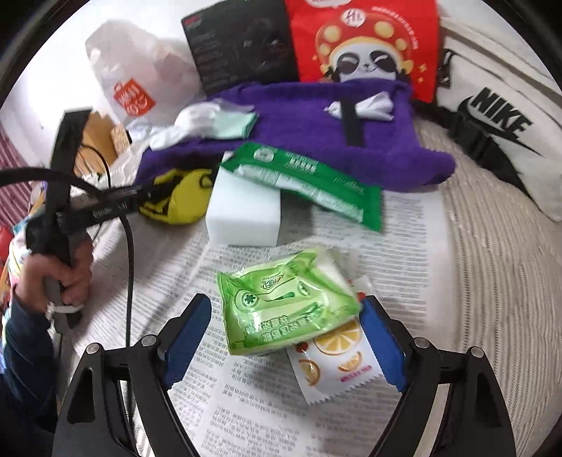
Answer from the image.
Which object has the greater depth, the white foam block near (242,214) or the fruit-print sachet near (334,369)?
The white foam block
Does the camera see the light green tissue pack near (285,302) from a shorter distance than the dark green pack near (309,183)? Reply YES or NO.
YES
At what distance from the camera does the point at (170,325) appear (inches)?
Approximately 3.0 in
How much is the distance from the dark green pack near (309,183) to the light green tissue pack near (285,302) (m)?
Approximately 0.089 m
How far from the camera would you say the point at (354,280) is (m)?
Approximately 0.135 m
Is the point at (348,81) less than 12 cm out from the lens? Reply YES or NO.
NO
